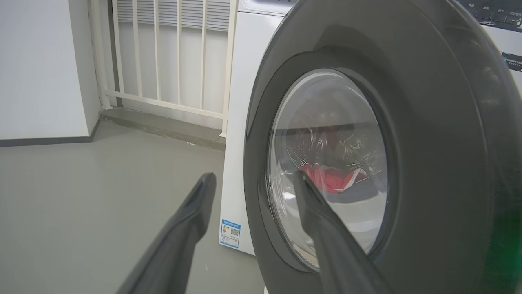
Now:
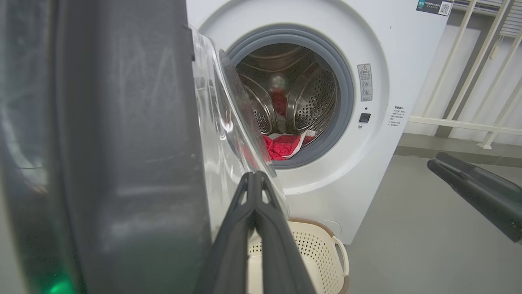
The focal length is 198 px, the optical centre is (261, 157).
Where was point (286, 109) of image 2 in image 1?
[337, 145]
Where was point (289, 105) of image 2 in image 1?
[340, 142]
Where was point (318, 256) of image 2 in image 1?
out of view
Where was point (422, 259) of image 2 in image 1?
out of view
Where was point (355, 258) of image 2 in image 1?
out of view
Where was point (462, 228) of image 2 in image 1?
out of view
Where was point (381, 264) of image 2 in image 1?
out of view
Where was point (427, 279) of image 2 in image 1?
out of view
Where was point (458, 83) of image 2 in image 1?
out of view
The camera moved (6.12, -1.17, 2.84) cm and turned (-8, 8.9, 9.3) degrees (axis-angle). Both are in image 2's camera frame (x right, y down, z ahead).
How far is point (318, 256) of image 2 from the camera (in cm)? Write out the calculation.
Same point in image 1: out of view, so can't triangulate
Depth ~ 62.6 cm
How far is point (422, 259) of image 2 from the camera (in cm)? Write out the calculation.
Same point in image 1: out of view, so can't triangulate
Depth ~ 67.8 cm
